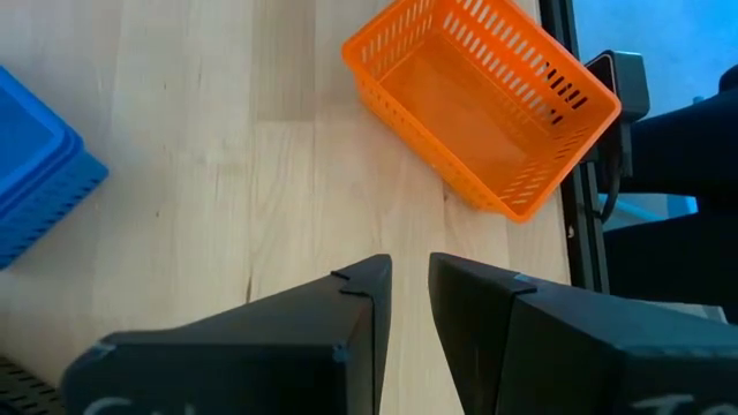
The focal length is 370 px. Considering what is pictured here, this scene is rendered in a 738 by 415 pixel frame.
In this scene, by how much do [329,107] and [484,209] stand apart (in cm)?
13.6

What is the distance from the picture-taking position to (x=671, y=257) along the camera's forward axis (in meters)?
0.522

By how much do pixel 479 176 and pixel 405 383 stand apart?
15.8 cm

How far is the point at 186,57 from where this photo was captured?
27.4 centimetres

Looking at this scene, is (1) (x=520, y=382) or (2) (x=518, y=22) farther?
(2) (x=518, y=22)

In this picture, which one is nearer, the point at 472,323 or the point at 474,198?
the point at 472,323

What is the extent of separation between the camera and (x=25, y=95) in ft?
0.625

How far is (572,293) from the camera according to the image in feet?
0.207

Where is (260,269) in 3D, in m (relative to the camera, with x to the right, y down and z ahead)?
(-0.076, 0.040, 0.255)

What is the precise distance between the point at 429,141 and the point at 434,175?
6.1cm

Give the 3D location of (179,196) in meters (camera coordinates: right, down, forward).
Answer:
(-0.133, -0.010, 0.256)

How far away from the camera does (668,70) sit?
3.852 feet

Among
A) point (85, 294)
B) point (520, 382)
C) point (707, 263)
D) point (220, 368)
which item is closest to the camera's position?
point (220, 368)

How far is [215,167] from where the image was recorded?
0.862 ft

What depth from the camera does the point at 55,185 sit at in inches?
8.26

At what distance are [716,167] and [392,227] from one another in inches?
20.63

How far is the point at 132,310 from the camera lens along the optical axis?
0.788ft
